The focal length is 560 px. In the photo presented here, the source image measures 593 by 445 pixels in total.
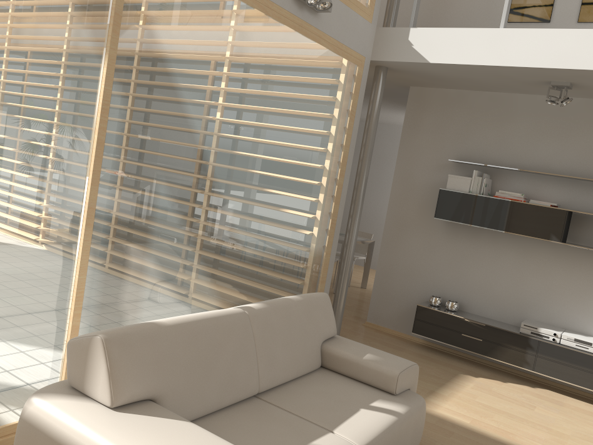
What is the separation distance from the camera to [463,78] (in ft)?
16.9

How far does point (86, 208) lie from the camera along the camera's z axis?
2.92 metres

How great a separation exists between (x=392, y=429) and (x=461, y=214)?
10.0 feet

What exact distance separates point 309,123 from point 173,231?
157 centimetres

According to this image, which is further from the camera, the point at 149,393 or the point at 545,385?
the point at 545,385

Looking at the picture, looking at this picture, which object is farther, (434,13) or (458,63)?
(434,13)

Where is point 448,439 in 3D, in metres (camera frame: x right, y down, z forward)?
(1.02, 1.45, 3.71)

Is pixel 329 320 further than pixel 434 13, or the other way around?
pixel 434 13

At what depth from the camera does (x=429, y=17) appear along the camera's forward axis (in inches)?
233

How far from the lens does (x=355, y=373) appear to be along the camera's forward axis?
10.8ft

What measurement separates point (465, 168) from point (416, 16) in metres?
1.63

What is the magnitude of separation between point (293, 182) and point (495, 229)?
82.4 inches

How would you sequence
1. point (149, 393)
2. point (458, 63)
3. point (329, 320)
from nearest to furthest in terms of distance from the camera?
1. point (149, 393)
2. point (329, 320)
3. point (458, 63)

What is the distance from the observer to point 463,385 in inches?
189

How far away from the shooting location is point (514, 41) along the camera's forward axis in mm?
4399

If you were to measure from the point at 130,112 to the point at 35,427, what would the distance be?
1638 mm

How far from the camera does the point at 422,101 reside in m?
5.96

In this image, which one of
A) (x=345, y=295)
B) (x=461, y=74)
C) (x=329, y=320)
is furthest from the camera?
(x=345, y=295)

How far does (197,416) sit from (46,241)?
45.4 inches

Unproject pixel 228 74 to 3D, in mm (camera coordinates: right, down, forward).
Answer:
(-440, -955, 3587)

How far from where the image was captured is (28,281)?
2747 mm

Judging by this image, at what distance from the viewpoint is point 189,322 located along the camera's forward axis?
255 centimetres

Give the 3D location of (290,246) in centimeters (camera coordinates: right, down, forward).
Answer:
(-5, 20, 460)
